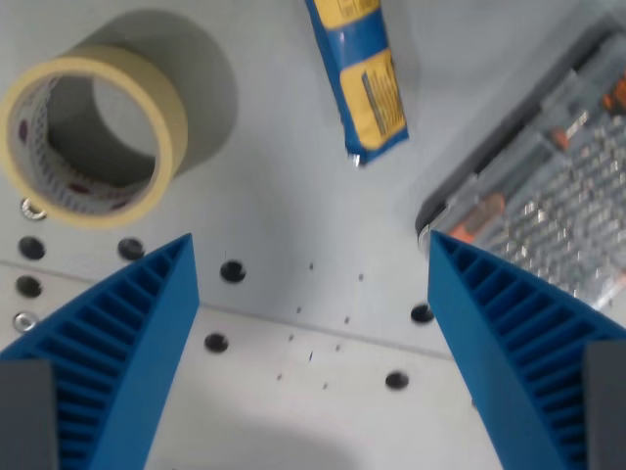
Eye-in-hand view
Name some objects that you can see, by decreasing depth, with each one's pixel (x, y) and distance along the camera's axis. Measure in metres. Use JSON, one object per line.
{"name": "masking tape roll", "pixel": [40, 174], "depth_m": 0.347}
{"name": "blue yellow snack bar", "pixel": [351, 37], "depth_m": 0.321}

